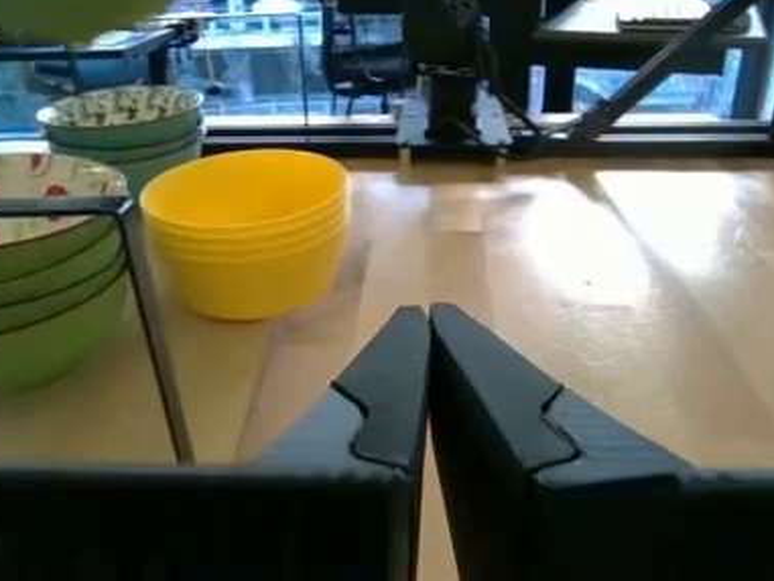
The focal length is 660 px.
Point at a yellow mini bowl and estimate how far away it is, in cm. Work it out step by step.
Position in the image: (234, 289)
Edge pixels: (176, 291), (337, 267)
Apparent size = √((337 − 176)² + (291 − 267)²) = 163 px
True size ≈ 9.2 cm
Depth = focal length × true size ÷ apparent size = 660 × 9.2 ÷ 163 = 37.3 cm
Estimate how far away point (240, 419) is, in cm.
30.8
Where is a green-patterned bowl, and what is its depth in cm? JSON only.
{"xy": [15, 360], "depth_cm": 28.5}
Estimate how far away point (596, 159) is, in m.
0.73
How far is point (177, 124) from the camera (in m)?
0.48
